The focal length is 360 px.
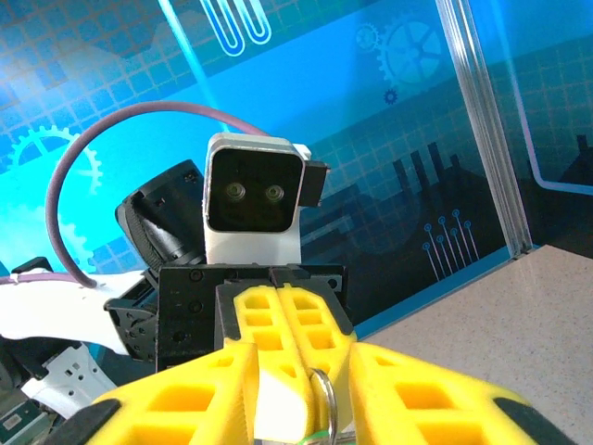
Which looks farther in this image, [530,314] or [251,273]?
[530,314]

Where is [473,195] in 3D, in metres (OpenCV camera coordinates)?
(0.401, -0.071, 0.822)

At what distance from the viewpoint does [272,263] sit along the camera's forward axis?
0.640 ft

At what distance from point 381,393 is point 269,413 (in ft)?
0.19

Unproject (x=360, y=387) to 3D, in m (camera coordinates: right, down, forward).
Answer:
(0.014, 0.034, 0.077)

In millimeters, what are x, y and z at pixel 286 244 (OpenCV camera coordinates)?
(-6, 9, 190)

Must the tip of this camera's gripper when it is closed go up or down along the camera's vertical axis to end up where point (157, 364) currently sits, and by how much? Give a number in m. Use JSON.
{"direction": "down", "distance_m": 0.031}

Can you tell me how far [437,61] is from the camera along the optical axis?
74.0 cm

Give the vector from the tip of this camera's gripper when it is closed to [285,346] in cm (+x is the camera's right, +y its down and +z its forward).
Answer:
(-0.6, 0.7, 3.3)

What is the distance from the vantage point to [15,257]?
678 mm

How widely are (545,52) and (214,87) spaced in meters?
0.57

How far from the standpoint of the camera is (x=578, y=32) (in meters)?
0.54

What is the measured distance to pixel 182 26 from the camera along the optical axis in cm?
63.8

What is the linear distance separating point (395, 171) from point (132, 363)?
27.03 inches

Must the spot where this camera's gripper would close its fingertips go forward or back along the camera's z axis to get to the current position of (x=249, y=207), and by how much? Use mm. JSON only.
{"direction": "forward", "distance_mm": 79}

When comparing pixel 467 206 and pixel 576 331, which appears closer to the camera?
pixel 576 331

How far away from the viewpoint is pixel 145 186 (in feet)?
0.76

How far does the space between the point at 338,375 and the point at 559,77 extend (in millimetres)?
699

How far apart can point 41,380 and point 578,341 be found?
0.72m

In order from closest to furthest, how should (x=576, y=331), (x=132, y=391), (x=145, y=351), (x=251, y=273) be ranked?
1. (x=132, y=391)
2. (x=251, y=273)
3. (x=145, y=351)
4. (x=576, y=331)

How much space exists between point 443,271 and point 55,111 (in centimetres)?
85.7

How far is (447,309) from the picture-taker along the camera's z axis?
737 millimetres

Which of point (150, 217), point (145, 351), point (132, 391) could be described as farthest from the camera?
point (145, 351)

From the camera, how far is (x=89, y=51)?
2.033 feet

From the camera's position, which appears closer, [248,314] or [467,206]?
[248,314]

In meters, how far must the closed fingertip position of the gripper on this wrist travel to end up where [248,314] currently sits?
0.05

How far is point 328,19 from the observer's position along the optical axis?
68.2cm
